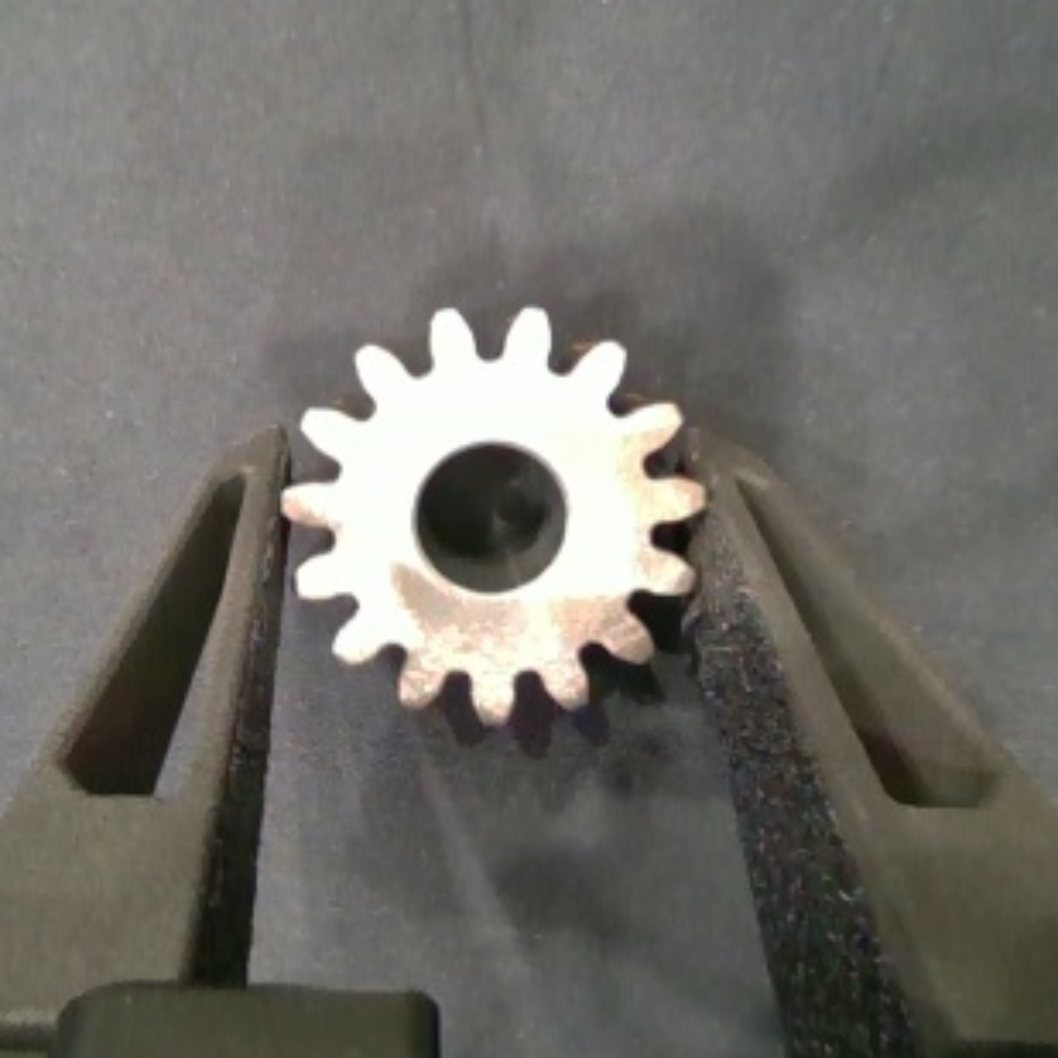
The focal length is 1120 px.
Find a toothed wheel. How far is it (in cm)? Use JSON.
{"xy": [491, 511], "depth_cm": 12.8}
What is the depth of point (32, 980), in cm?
6.5
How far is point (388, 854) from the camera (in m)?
0.147
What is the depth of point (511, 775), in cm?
14.4
